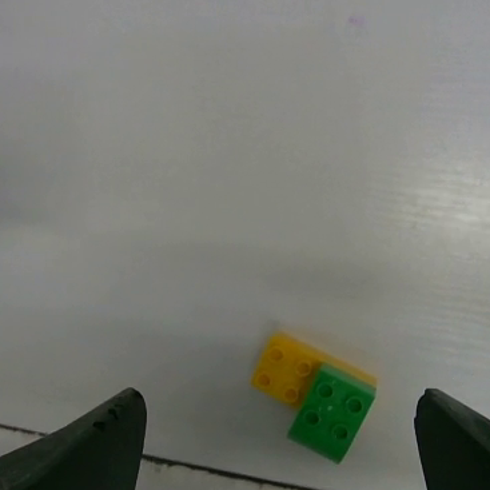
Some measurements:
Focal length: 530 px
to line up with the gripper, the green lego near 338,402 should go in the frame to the left.
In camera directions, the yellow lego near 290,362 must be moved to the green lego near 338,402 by 2.4 cm to the right, 1.9 cm down and 1.5 cm back.
